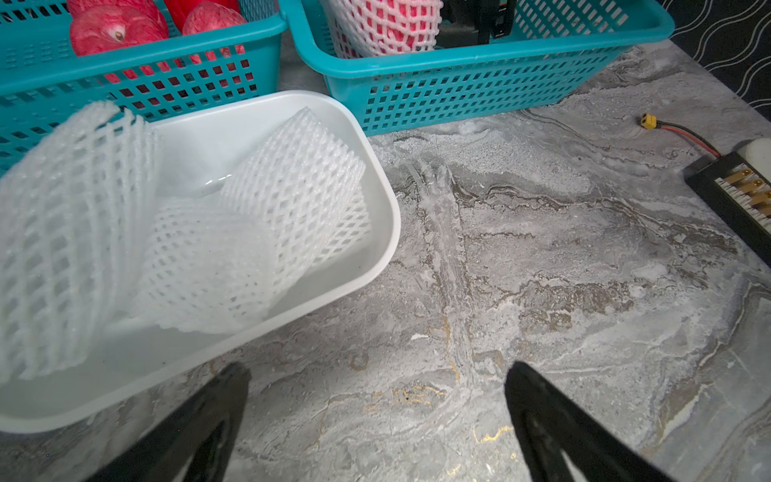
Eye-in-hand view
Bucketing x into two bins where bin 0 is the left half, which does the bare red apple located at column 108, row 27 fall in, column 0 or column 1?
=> Column 0.
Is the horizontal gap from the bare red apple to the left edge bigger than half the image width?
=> No.
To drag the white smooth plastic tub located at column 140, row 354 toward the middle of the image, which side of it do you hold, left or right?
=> Right.
